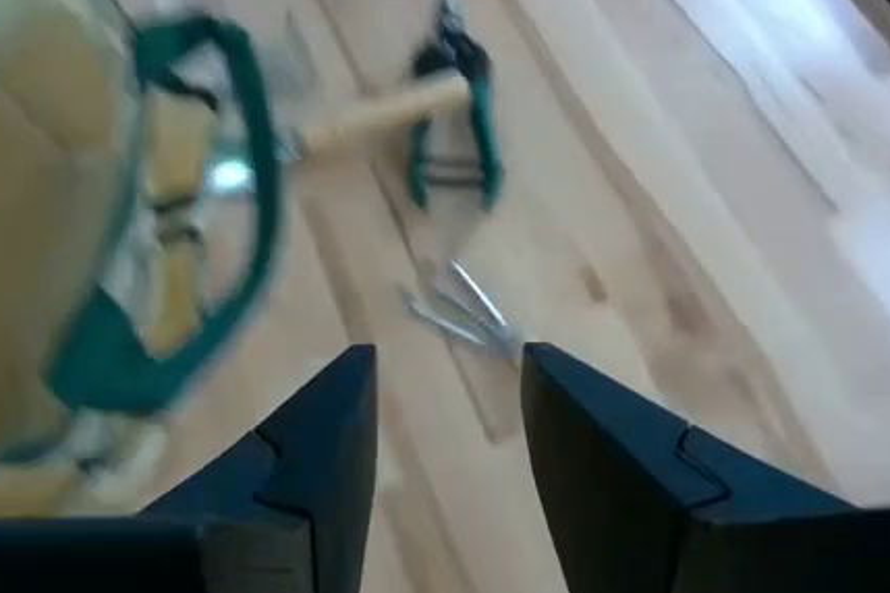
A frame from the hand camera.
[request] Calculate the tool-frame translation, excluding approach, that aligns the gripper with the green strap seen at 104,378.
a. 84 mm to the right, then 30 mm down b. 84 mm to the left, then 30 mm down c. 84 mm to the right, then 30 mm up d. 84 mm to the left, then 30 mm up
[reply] b
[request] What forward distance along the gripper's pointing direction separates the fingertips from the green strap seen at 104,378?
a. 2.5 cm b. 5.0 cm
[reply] b
